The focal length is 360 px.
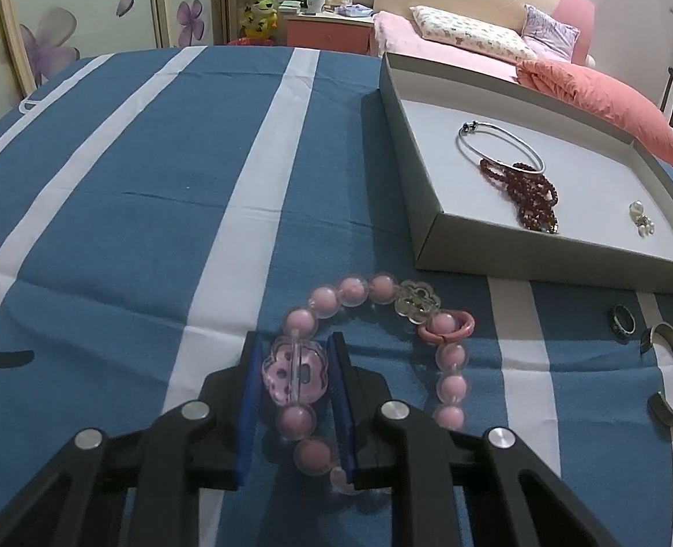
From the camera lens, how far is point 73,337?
116 millimetres

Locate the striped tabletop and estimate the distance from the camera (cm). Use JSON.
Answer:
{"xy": [123, 227], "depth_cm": 15.4}

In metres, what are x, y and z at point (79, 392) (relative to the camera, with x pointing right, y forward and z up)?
(-0.096, 0.103, -0.047)

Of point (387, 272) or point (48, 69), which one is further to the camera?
point (48, 69)

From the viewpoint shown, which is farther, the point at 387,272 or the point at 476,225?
the point at 387,272

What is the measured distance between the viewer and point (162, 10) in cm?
97.0

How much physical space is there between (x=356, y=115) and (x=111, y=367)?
0.741ft

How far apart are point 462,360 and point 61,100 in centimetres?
39.1

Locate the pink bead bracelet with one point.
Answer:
(371, 343)

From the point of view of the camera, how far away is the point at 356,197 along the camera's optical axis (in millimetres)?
186

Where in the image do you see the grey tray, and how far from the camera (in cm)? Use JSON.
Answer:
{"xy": [555, 257], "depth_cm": 14.8}

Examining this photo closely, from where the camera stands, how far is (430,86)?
0.271m

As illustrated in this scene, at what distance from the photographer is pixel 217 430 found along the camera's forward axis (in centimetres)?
7.0

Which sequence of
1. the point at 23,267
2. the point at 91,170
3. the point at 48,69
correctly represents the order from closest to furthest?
the point at 23,267 < the point at 91,170 < the point at 48,69

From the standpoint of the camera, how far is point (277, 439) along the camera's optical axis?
0.109 m

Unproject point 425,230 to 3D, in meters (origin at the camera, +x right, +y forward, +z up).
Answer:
(0.038, 0.147, 0.018)

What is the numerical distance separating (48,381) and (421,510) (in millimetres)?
139

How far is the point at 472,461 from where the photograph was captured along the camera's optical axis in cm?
6.6

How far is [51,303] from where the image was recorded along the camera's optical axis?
0.122 m

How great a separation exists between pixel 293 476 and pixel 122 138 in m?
0.233
